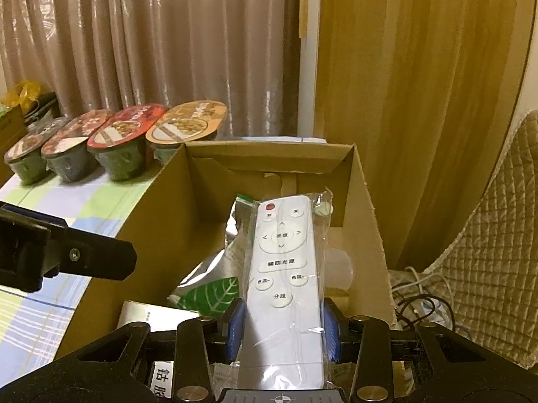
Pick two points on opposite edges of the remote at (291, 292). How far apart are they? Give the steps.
Physical size: about 3.4 cm
Edge pixels: (247, 292), (318, 292)
Apparent size = 318 - 247 = 71 px
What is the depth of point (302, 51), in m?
1.067
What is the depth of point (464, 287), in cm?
67.2
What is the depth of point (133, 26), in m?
1.093
